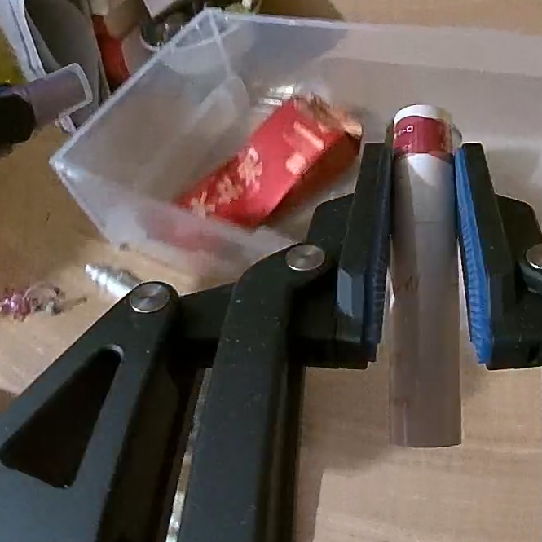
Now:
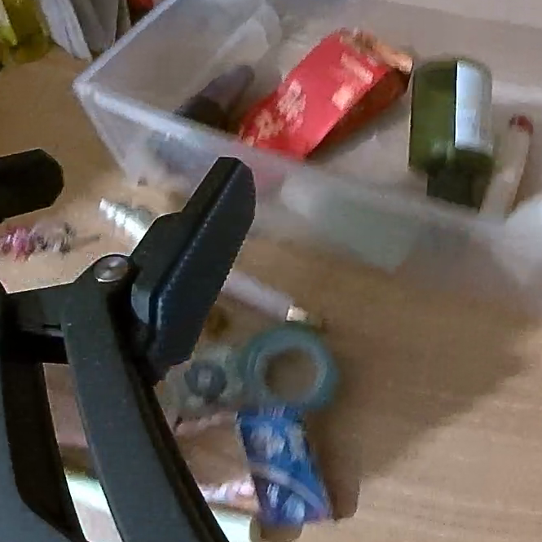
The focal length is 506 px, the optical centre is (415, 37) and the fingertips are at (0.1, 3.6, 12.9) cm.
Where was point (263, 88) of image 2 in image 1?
[228, 152]
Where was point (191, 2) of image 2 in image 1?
[163, 74]
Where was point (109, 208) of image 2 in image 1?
[93, 271]
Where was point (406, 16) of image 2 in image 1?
[365, 75]
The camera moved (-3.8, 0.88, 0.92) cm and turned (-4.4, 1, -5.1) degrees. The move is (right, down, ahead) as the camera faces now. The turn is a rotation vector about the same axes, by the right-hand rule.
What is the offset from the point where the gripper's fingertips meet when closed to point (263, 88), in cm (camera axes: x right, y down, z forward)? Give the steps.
In image 1: (228, 152)
Lens distortion: too large to triangulate
Depth by eye ≈ 31.3 cm
Right of the camera ≈ -9.8 cm
Down from the camera ≈ 3.3 cm
Offset = (right, down, depth) - fingertips = (-9.8, 3.3, 31.3) - (0.1, 3.6, 12.9) = (-9.9, -0.3, 18.4) cm
Would the fingertips close on that exact spot? no
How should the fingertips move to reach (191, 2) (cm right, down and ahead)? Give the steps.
In image 1: (163, 74)
Lens distortion: too large to triangulate
Depth by eye ≈ 27.7 cm
Right of the camera ≈ -13.2 cm
Down from the camera ≈ -2.1 cm
Offset = (right, down, depth) - fingertips = (-13.2, -2.1, 27.7) - (0.1, 3.6, 12.9) = (-13.3, -5.7, 14.8) cm
Would the fingertips close on that exact spot? no
